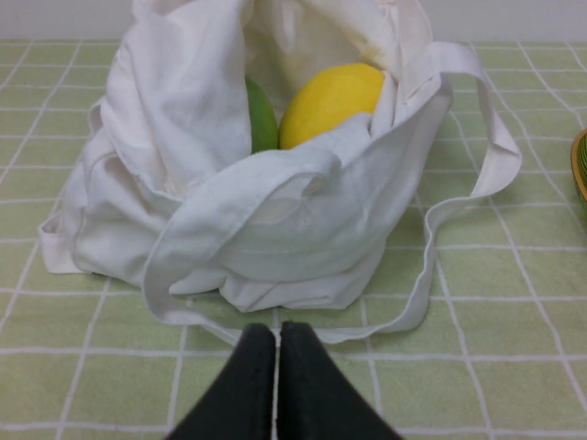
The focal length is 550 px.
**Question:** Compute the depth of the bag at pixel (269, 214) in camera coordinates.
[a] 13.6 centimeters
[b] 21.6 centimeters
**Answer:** b

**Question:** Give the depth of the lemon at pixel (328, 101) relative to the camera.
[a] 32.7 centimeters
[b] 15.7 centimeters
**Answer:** a

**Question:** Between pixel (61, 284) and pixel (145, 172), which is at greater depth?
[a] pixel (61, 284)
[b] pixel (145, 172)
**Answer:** a

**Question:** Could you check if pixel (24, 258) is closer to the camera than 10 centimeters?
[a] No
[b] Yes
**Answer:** a

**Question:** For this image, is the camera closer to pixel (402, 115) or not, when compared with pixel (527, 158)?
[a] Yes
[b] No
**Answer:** a

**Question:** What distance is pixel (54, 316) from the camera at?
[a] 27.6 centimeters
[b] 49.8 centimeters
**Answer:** a

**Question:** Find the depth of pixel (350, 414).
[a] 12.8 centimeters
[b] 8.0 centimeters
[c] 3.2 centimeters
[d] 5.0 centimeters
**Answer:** b

